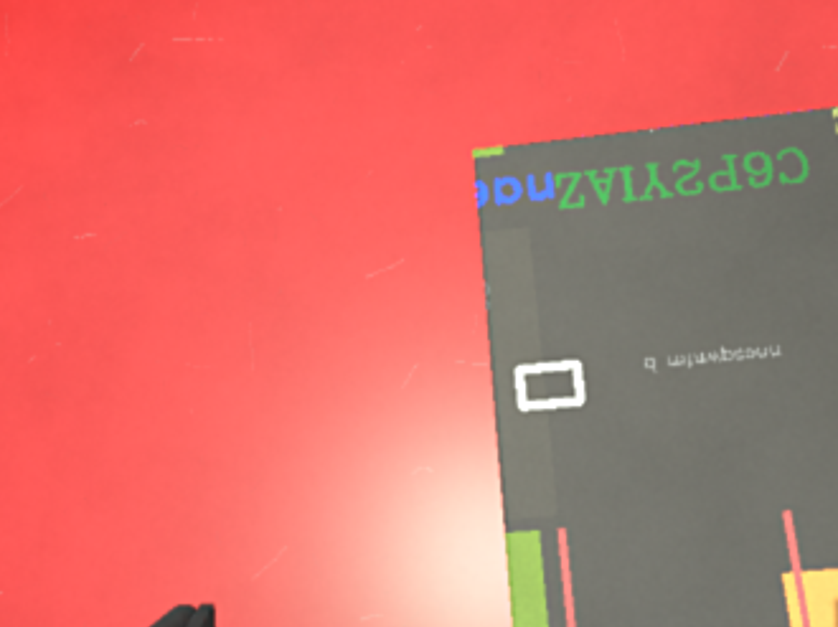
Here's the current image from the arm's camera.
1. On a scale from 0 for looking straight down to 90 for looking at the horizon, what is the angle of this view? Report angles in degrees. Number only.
19
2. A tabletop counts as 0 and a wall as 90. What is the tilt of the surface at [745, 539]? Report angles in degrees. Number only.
0
